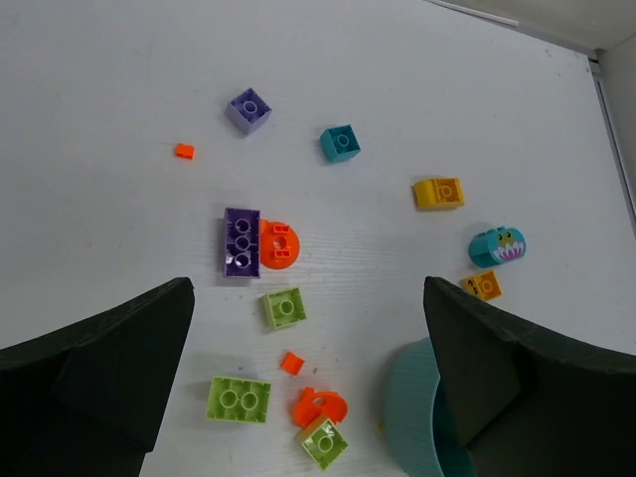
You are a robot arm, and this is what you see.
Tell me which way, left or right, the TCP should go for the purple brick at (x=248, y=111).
For the purple brick at (x=248, y=111), it's left.
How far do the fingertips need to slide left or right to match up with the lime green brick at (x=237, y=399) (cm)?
About 5.8 cm to the left, I think.
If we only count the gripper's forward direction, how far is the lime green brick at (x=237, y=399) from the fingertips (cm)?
Something like 1.2 cm.
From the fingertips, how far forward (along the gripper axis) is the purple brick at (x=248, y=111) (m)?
Around 0.257 m forward.
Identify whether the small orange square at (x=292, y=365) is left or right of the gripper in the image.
Confirmed: left.
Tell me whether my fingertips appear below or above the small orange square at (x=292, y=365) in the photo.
In the photo, the fingertips are above the small orange square at (x=292, y=365).
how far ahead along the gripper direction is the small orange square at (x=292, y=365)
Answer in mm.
Something like 56 mm.
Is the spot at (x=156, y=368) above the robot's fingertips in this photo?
No.
